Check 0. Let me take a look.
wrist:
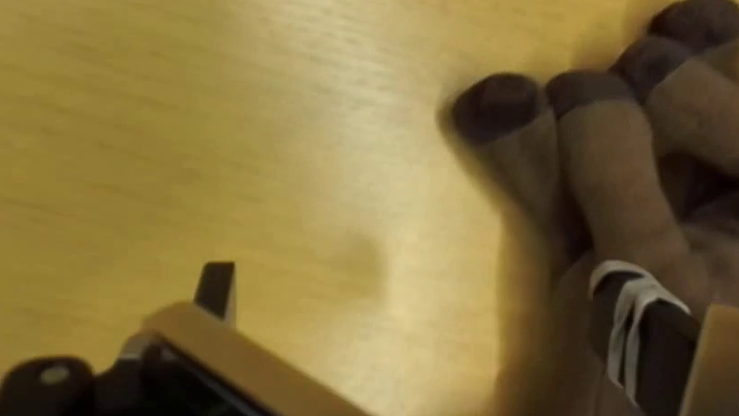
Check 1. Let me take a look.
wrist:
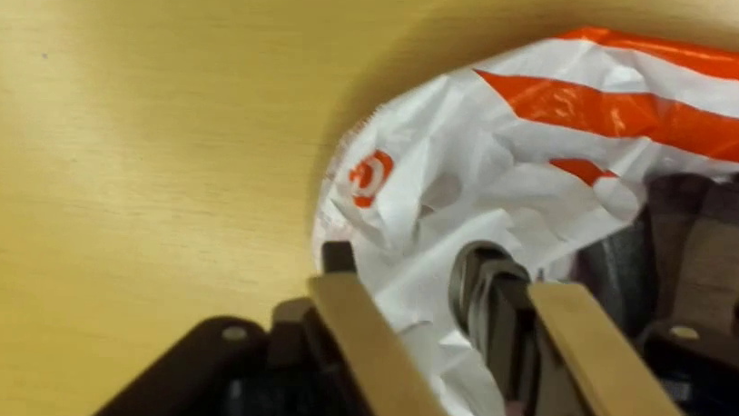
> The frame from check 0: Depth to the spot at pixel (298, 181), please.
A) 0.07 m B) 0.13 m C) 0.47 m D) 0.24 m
D
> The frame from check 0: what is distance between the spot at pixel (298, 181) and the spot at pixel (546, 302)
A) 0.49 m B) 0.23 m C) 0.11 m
C
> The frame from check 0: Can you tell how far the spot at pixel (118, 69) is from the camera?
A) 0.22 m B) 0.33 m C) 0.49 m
A
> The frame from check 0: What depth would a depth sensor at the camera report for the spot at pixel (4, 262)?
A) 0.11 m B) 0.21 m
B
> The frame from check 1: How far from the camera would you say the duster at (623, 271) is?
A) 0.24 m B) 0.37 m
B
